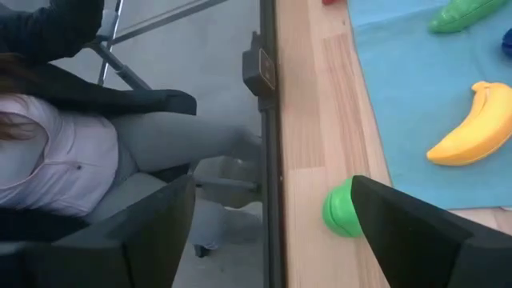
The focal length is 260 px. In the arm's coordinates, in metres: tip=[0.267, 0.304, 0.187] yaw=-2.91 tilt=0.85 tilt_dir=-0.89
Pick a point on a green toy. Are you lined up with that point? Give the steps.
Green toy: at (342, 210)
Where the gripper would land if lowered vertically: (340, 219)
Error right in the image ≈ 0.002 m
Error up in the image ≈ 0.008 m
Image right, in the arm's axes = (cos(yaw), sin(yaw)) = (cos(-2.91), sin(-2.91)) = (-0.973, -0.230)
Image up, in the arm's axes = (-sin(yaw), cos(yaw)) = (0.230, -0.973)
Move = error right × image right + error up × image up = 0.002 × (-0.973, -0.230) + 0.008 × (0.230, -0.973) = (0.000, -0.008) m
New position = tip + move = (0.267, 0.304) + (0.000, -0.008) = (0.267, 0.296) m
Distance to move = √(0.000² + (-0.008)²) = 0.008 m
Lined up (within 0.02 m)? 0.008 < 0.02, so yes
